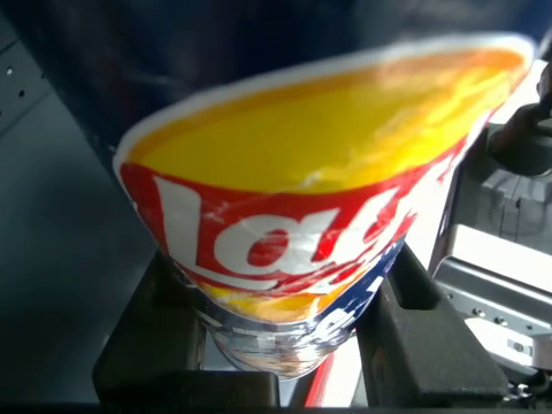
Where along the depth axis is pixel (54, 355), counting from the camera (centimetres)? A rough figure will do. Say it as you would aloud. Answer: Twenty-four centimetres.
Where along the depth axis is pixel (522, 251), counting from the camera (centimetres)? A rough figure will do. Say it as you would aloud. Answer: Forty centimetres.
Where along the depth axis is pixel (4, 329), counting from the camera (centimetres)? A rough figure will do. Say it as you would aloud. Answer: Twenty-four centimetres.
